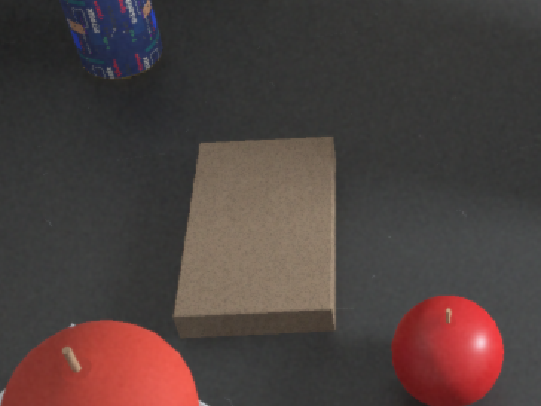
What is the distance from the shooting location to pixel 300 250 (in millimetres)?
565

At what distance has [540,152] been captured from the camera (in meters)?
0.628

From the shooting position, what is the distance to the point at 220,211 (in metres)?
0.596

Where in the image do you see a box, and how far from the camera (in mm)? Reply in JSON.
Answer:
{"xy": [260, 240], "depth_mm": 575}

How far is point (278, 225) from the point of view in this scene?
581mm

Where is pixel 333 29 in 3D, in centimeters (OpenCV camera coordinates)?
(5.4, -14.7, 75.6)

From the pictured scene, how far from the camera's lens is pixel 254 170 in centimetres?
61.8

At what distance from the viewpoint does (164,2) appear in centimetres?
81.0

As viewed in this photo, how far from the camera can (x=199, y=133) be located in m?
0.687

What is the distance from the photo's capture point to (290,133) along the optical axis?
67.4cm

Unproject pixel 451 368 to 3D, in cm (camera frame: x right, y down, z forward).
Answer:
(9.5, 8.7, 46.4)
